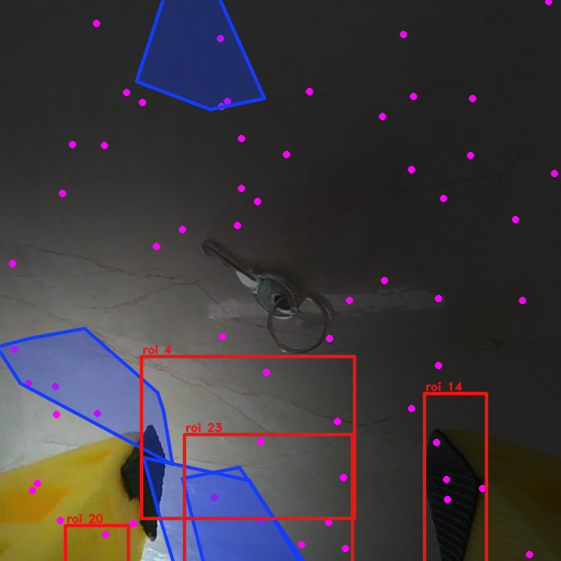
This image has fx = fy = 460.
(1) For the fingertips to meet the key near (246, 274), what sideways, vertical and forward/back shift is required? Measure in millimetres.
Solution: left: 12 / up: 21 / forward: 42
